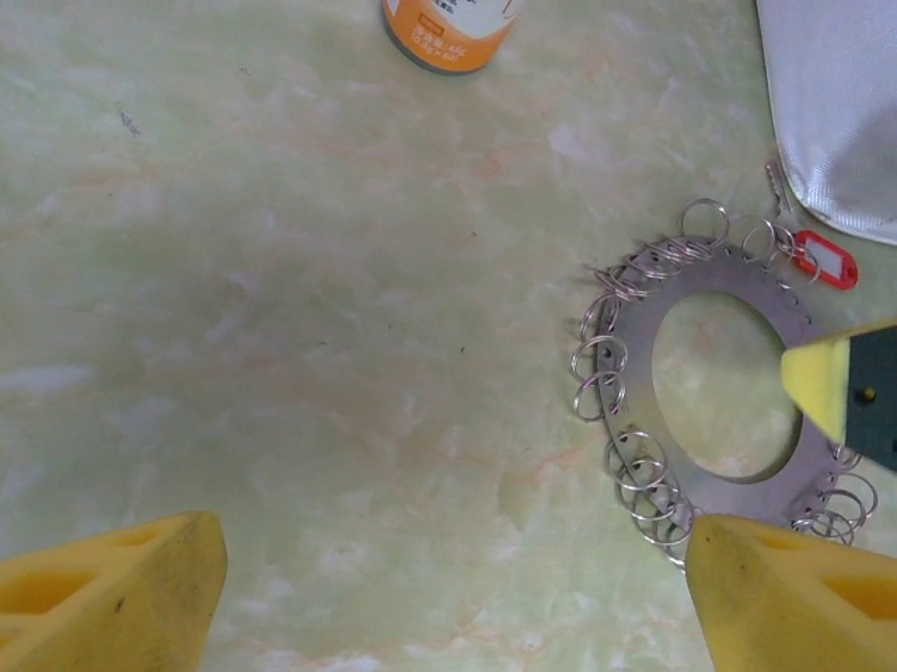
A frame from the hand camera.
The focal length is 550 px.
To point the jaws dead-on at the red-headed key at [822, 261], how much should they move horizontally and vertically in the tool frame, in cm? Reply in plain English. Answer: Aligning the claw with the red-headed key at [822, 261] in the gripper's frame takes 19.3 cm to the right and 3.4 cm down.
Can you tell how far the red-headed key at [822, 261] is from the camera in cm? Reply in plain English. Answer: By my estimate, the red-headed key at [822, 261] is 29.0 cm from the camera.
